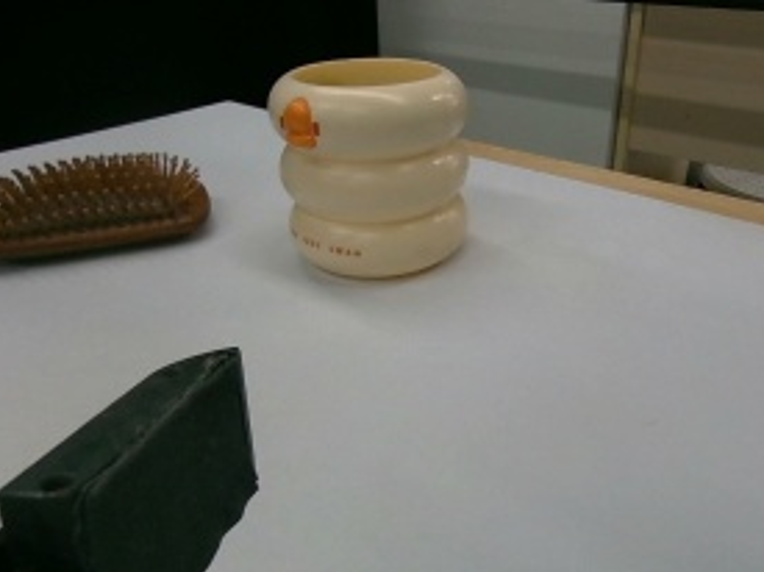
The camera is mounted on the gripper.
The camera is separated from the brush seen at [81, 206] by 0.355 m.
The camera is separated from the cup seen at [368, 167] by 0.295 m.
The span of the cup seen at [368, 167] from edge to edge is 0.095 m.
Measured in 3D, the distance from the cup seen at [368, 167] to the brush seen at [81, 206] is 0.190 m.
